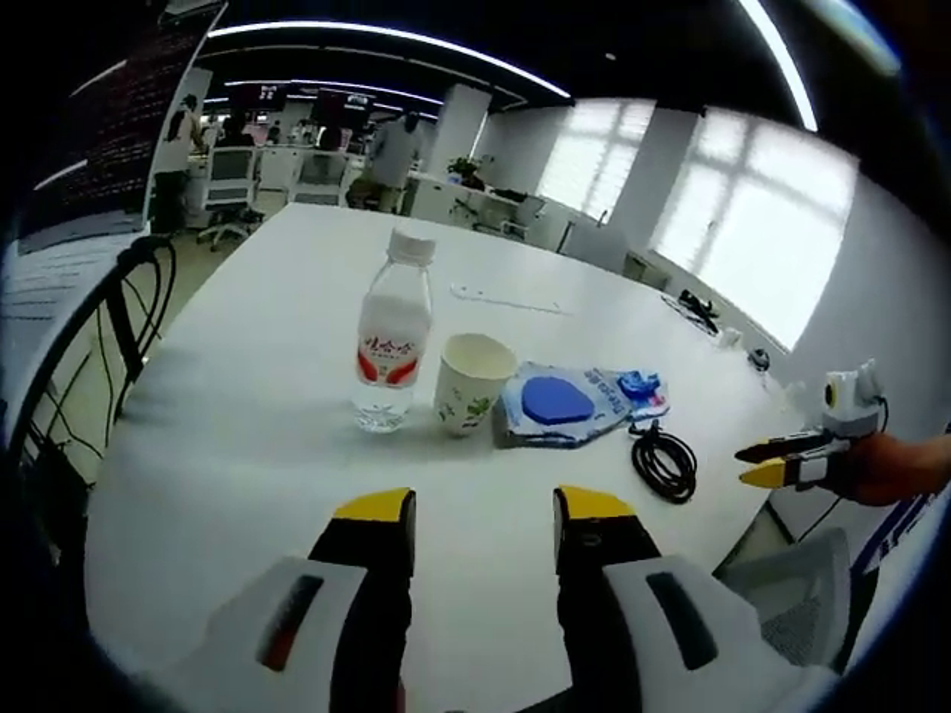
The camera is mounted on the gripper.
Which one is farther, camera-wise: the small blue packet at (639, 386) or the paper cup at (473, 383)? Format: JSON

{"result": "small blue packet"}

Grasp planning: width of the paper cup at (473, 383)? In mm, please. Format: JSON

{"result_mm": 57}

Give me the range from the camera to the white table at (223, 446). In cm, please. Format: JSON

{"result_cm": 18.8}

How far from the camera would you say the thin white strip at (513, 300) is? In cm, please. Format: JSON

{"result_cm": 64.6}

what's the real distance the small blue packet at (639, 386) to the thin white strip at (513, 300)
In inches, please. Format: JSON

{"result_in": 12.2}

